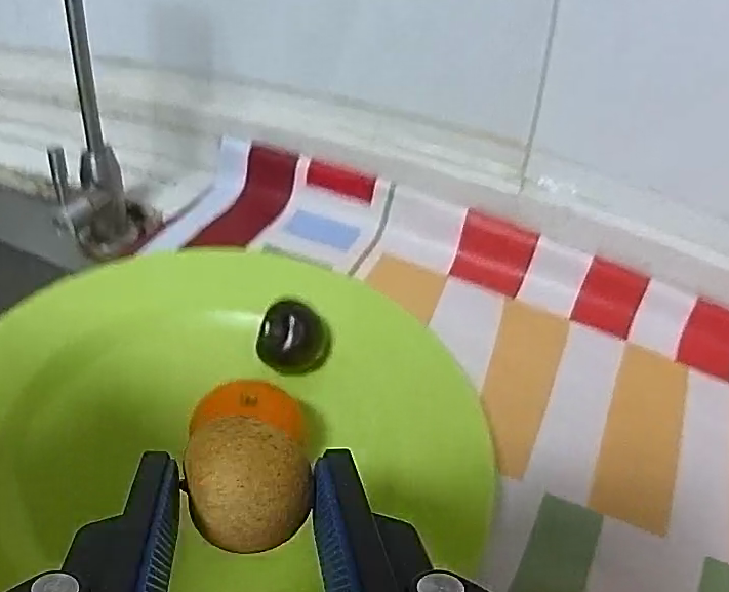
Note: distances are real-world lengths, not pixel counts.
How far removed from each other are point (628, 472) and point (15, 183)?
1.390 ft

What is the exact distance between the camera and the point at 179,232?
0.348 meters

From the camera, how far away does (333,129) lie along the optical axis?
361mm

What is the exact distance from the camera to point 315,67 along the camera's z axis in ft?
1.147

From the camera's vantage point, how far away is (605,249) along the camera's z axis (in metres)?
0.325

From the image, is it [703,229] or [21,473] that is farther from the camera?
[703,229]

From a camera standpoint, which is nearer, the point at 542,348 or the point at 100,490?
the point at 100,490

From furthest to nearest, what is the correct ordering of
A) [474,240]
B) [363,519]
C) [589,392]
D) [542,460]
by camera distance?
[474,240], [589,392], [542,460], [363,519]

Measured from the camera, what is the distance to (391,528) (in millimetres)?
96

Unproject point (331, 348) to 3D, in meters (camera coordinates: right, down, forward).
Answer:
(-0.014, 0.022, 0.272)

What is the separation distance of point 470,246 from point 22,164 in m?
0.320

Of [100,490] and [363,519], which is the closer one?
[363,519]

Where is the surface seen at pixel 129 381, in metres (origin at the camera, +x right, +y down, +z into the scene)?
(-0.098, 0.036, 0.251)

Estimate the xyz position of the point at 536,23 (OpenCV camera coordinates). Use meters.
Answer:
(0.090, -0.134, 0.287)

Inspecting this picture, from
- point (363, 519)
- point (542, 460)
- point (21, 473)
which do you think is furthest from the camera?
point (542, 460)

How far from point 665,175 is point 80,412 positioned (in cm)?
30.6

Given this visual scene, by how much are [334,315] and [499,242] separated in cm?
11.1

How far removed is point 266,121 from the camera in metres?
0.370

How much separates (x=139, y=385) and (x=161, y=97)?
225 millimetres

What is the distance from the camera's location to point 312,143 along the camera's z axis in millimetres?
362

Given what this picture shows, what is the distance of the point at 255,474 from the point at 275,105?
1.001 ft

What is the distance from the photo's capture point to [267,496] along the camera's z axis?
0.352ft

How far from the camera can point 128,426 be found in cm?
23.4
